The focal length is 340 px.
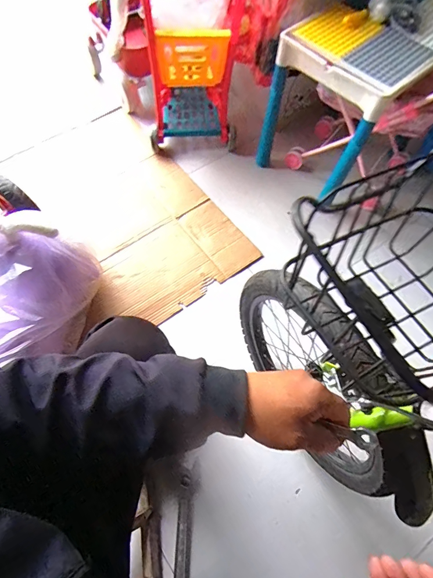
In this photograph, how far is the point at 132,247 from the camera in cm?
105.8

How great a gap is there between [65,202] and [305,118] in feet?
3.725

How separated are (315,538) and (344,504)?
97 millimetres

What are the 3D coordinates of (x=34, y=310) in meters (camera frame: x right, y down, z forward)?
(-0.408, 0.049, 0.732)

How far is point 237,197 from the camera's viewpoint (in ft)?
4.118

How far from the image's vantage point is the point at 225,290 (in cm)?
101.3

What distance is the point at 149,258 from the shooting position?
3.408ft

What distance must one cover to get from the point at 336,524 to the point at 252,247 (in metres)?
0.739

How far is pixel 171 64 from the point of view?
108.2 centimetres

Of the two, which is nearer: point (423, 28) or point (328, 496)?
point (328, 496)

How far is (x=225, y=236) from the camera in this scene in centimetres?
108.8

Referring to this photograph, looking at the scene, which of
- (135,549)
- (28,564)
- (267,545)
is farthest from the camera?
(267,545)

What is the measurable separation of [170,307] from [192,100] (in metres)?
0.789

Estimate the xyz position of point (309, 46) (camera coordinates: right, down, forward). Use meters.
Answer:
(0.224, -0.587, 0.863)

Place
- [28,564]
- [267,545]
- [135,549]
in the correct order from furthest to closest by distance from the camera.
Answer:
[267,545]
[135,549]
[28,564]

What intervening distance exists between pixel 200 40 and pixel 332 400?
1.120m

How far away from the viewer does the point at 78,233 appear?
1.759m

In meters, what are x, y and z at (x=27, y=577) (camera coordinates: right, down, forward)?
(-0.132, 0.200, 0.218)

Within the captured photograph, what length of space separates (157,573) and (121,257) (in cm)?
80.3

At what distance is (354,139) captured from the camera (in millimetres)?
919

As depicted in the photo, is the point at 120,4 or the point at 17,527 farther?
the point at 120,4

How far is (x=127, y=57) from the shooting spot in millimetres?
1294

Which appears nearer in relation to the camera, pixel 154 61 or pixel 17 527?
pixel 17 527
